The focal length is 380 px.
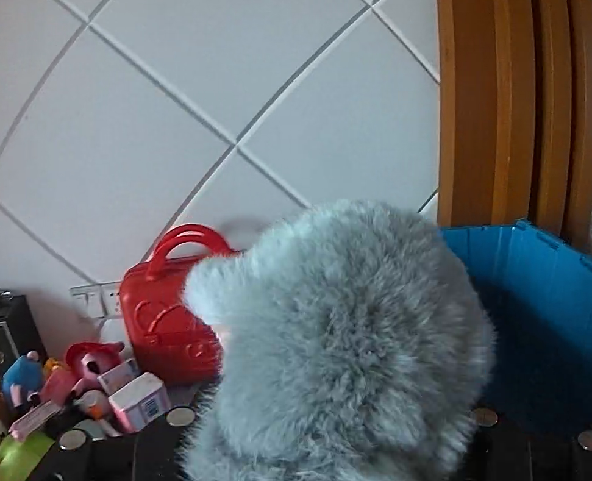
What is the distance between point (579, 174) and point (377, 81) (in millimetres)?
576

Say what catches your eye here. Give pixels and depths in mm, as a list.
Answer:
- fluffy gray toy [342,355]: 66 mm

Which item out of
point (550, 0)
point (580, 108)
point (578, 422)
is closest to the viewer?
point (578, 422)

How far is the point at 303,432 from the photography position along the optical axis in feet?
0.195

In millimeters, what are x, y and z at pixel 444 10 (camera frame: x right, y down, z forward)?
(295, -479, 624)

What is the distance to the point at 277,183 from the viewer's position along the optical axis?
0.760 m

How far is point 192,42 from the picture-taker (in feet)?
2.093

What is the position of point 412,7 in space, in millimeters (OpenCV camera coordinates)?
(247, -523, 690)

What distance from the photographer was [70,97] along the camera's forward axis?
614mm

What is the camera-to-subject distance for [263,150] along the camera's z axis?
28.92 inches

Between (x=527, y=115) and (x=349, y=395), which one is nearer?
(x=349, y=395)

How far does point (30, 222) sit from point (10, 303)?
0.610 ft

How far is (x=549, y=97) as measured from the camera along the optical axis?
0.671m

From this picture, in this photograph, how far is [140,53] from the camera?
62.2 cm

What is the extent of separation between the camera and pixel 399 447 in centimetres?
5.9

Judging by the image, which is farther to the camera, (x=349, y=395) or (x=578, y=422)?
(x=578, y=422)

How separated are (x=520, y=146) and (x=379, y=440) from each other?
0.808 meters

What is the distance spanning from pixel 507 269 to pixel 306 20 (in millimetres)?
624
